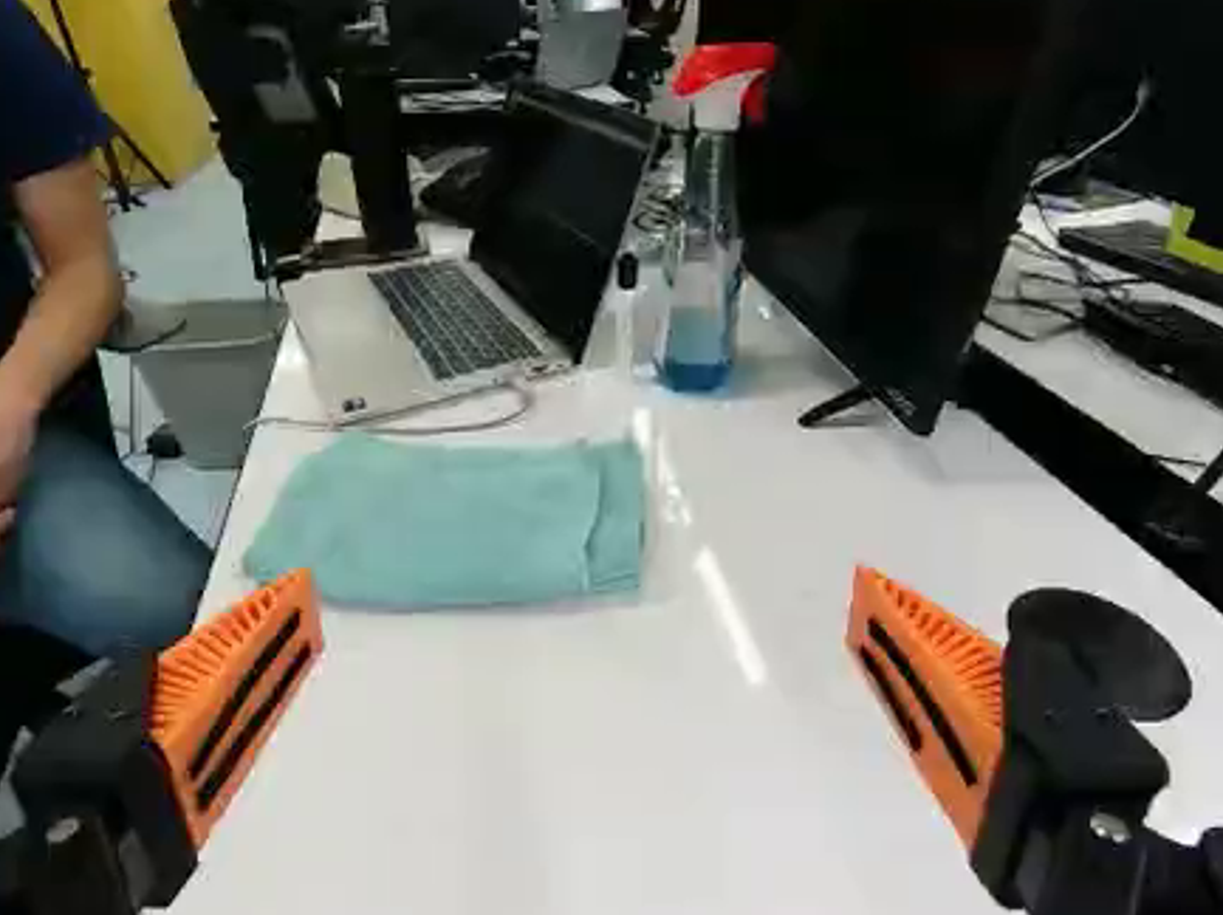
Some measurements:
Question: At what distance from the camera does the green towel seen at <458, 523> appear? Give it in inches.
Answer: Somewhere near 16.8 inches.

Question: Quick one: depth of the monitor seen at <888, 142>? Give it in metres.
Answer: The depth is 0.468 metres.

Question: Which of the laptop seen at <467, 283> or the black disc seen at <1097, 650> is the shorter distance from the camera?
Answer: The black disc is in front.

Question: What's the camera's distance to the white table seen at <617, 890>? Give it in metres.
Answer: About 0.269 metres.

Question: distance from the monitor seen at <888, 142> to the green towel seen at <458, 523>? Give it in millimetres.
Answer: Approximately 393 millimetres.

